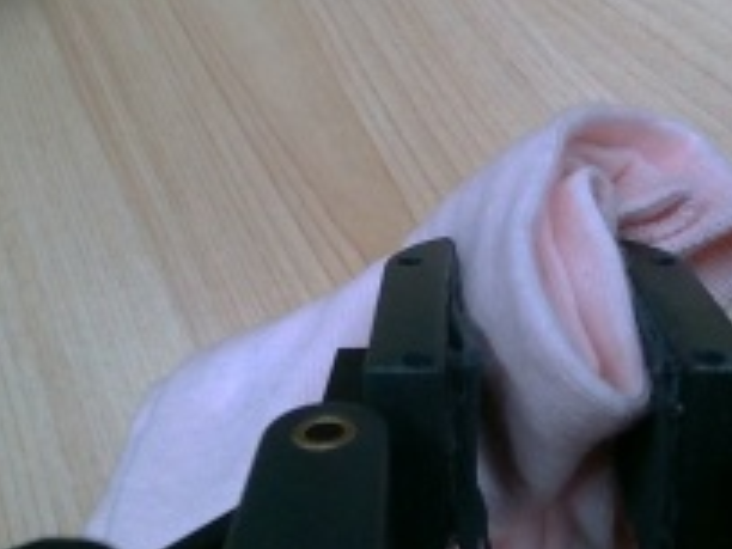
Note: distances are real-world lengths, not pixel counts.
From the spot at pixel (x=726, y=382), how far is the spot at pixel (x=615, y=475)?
2.1 cm.
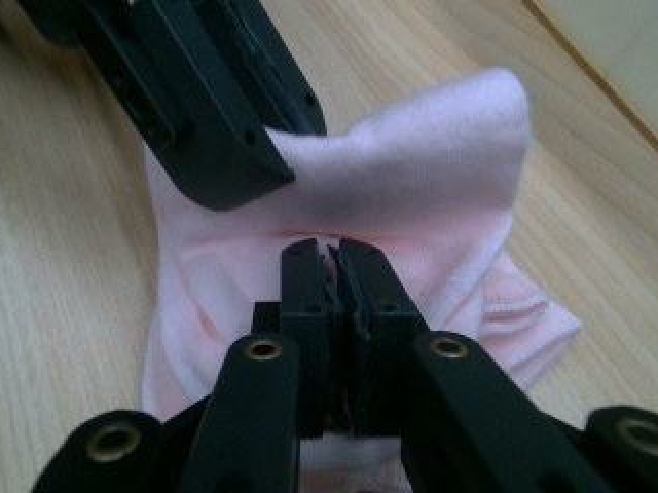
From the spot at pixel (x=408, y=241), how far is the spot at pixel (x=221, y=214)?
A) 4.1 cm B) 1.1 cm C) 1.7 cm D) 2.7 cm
A) 4.1 cm
